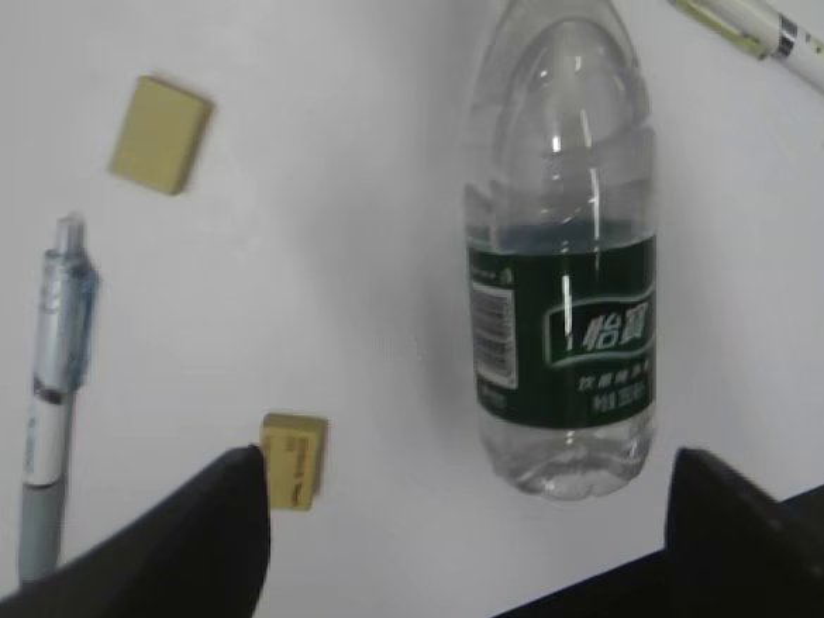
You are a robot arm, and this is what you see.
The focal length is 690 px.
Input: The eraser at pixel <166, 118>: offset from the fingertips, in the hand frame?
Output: 9.1 cm left; 5.1 cm up; 12.1 cm forward.
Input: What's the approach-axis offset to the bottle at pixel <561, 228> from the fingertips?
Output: 9.1 cm.
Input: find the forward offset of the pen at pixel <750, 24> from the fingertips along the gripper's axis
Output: 15.2 cm.
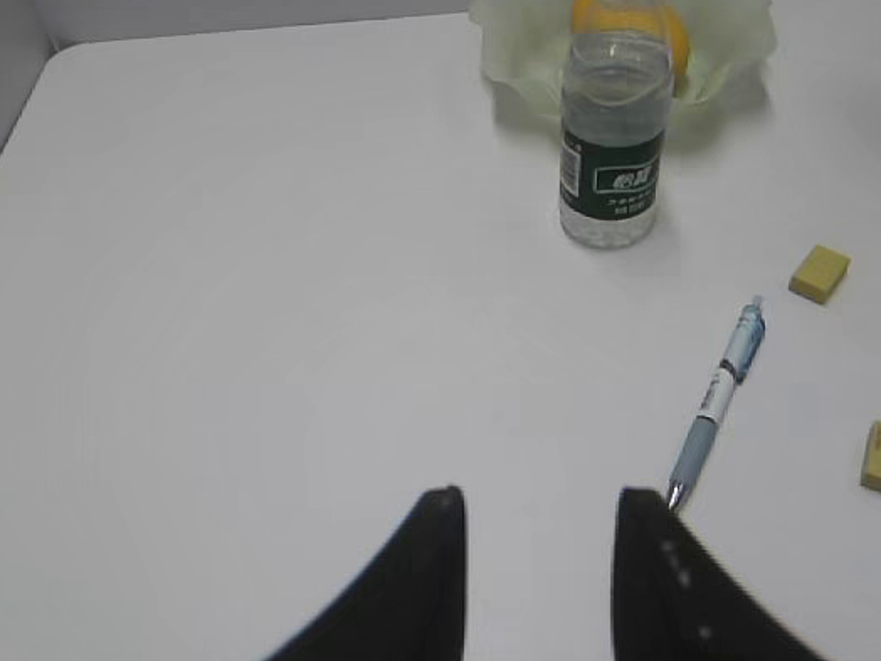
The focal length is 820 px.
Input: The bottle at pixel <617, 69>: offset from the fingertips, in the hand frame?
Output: 4.5 cm right; 4.3 cm up; 33.7 cm forward.
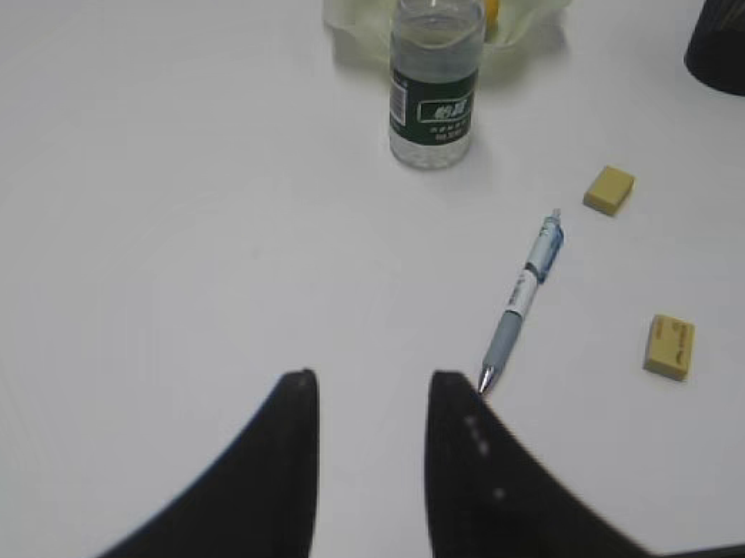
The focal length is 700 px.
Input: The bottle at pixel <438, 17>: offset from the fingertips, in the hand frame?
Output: 4.6 cm right; 4.2 cm up; 33.9 cm forward.
